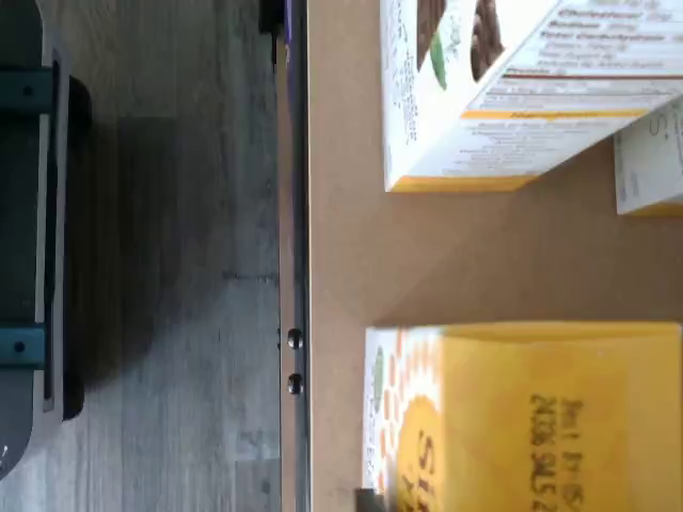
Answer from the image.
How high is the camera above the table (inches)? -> 9.6 in.
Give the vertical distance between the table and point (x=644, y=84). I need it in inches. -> 4.5 in.
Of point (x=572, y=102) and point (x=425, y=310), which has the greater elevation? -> Point (x=572, y=102).
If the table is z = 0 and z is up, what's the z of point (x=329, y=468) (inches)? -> 0.0 in.
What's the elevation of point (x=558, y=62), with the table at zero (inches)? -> 5.0 in.
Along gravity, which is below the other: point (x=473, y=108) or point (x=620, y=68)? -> Point (x=473, y=108).
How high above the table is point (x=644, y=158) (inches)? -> 0.9 in.
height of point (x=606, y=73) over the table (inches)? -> 4.8 in.
